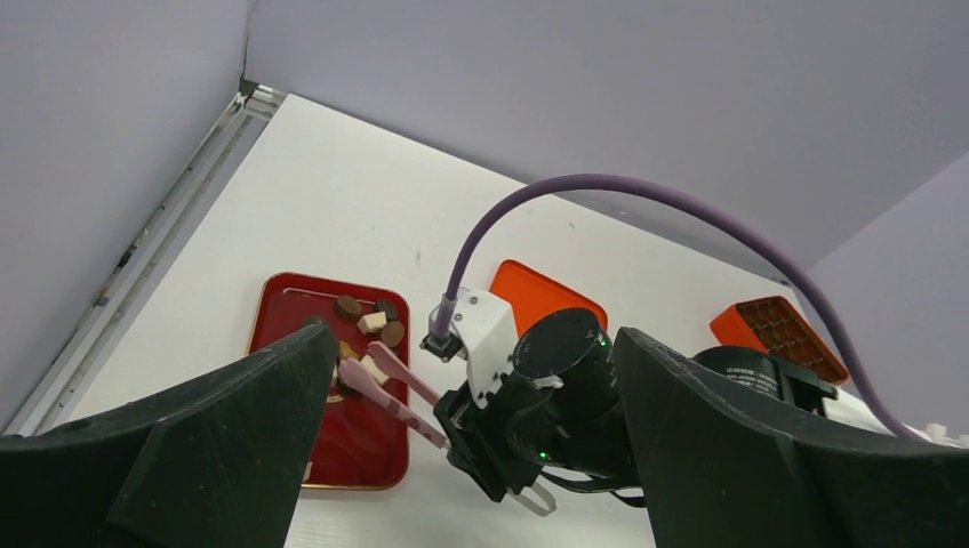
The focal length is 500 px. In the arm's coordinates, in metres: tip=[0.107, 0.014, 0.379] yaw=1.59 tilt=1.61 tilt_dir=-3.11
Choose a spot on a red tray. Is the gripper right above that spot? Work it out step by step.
Red tray: pixel (358, 459)
Spot straight below the gripper: below the image
Offset right in the image ≈ 0.021 m
Offset up in the image ≈ 0.102 m
Image right, in the arm's axes = (cos(yaw), sin(yaw)) = (cos(1.59), sin(1.59)) = (-0.019, 1.000)
Image up, in the arm's axes = (-sin(yaw), cos(yaw)) = (-1.000, -0.019)
Move = offset right × image right + offset up × image up = 0.021 × (-0.019, 1.000) + 0.102 × (-1.000, -0.019) = (-0.102, 0.019) m
New position = tip + move = (0.107, 0.014) + (-0.102, 0.019) = (0.005, 0.033) m
Length of the move = √((-0.102)² + 0.019²) = 0.104 m
Lined up (within 0.02 m)? 0.104 ≥ 0.02, so no
